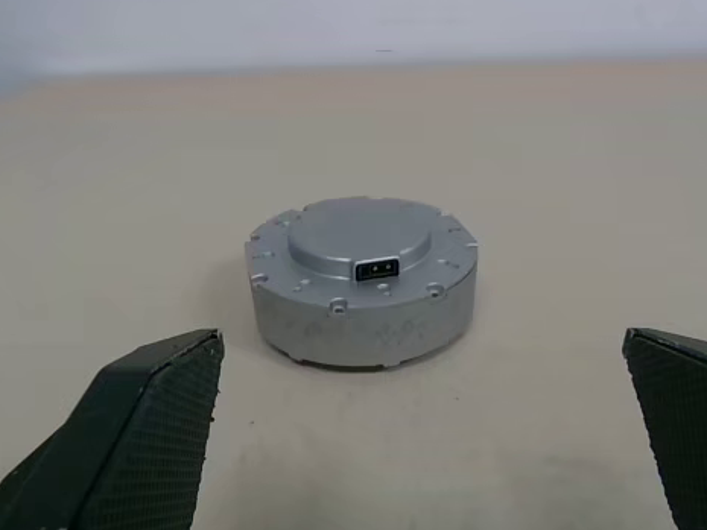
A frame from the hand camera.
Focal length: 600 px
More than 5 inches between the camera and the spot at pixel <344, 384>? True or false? True
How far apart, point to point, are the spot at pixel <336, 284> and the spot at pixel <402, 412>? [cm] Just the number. 4.8
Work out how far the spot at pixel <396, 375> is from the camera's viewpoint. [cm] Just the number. 20.4
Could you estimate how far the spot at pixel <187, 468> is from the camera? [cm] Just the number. 8.1
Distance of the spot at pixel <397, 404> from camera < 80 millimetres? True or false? False
